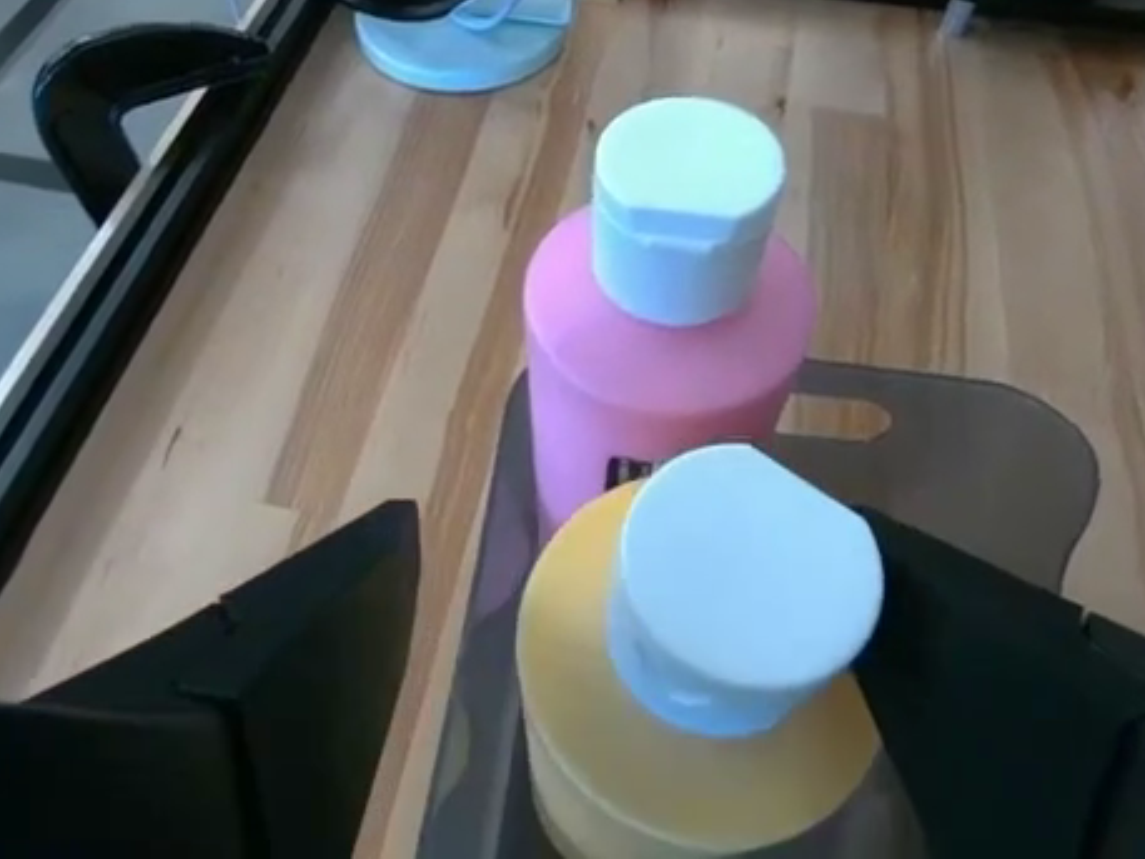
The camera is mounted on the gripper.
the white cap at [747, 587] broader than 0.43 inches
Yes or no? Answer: Yes.
